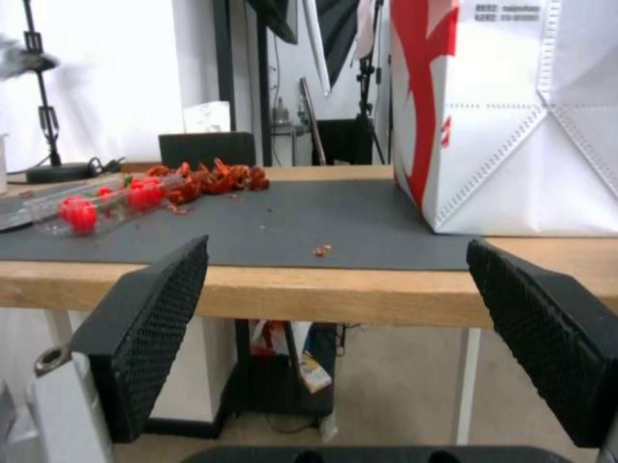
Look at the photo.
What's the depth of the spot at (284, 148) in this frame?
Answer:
The spot at (284, 148) sits about 196.3 centimetres away.
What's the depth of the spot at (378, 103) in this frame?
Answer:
The spot at (378, 103) sits about 259.7 centimetres away.
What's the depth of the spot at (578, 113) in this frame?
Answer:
The spot at (578, 113) sits about 28.9 centimetres away.
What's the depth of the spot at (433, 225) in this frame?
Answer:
The spot at (433, 225) sits about 32.8 centimetres away.
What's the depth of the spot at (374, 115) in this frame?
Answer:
The spot at (374, 115) sits about 262.0 centimetres away.
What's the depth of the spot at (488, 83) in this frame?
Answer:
The spot at (488, 83) sits about 29.5 centimetres away.
